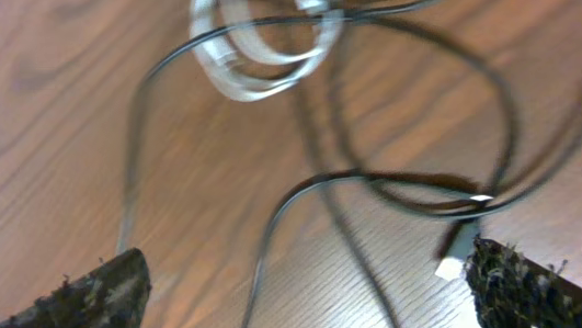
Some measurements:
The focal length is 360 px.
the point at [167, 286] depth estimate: 12.6 inches
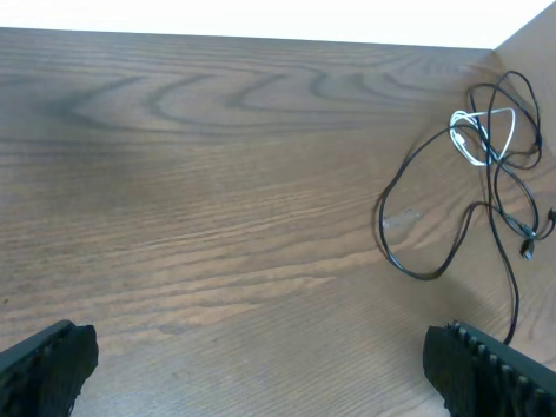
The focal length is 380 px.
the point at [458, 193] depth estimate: 24.4 inches
